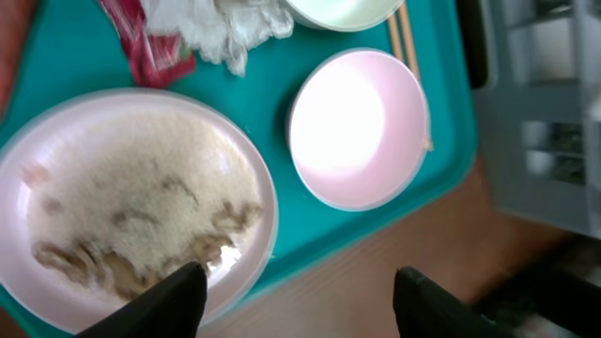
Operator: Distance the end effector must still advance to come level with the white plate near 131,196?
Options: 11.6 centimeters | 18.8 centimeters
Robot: 11.6 centimeters
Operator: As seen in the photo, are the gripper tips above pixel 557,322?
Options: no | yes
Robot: yes
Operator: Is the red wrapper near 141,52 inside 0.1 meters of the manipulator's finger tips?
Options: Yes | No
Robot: No
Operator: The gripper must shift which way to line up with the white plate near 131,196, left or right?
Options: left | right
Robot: left
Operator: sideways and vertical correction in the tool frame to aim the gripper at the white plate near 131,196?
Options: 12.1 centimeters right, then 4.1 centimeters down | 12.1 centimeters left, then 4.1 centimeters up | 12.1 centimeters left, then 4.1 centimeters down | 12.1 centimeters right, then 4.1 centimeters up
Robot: 12.1 centimeters left, then 4.1 centimeters down
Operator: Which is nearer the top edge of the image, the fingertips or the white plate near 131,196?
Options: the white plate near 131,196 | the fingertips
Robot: the white plate near 131,196
